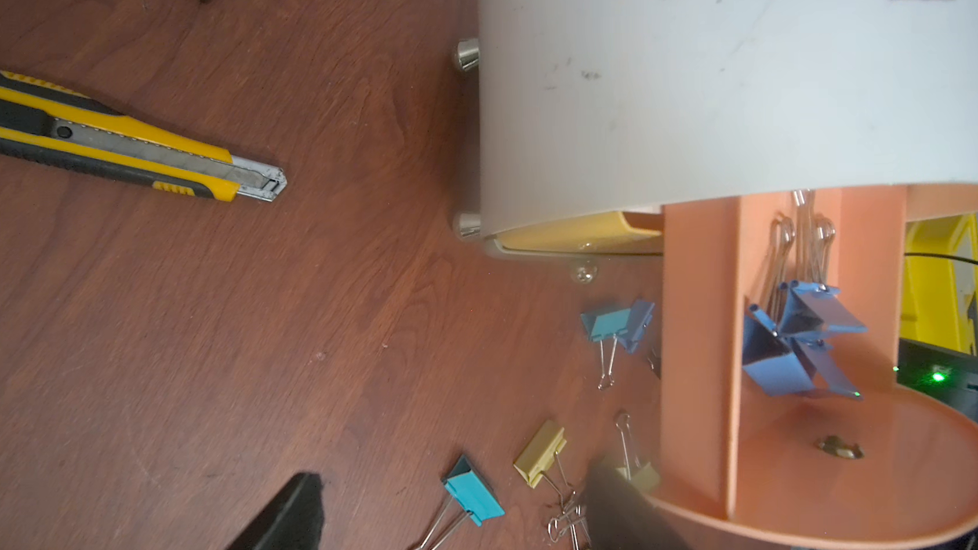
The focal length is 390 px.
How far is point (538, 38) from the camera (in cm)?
18.3
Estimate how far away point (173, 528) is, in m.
0.22
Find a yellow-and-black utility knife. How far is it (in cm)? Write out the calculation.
Pixel: (90, 138)
Endpoints: (85, 173), (102, 105)
Apparent size = sqrt((102 - 85)**2 + (173 - 105)**2) = 70 px
Real size ~ 3.3 cm
Depth = focal length * real size / apparent size = 390 * 3.3 / 70 = 18.4 cm
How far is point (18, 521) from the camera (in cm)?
19.0
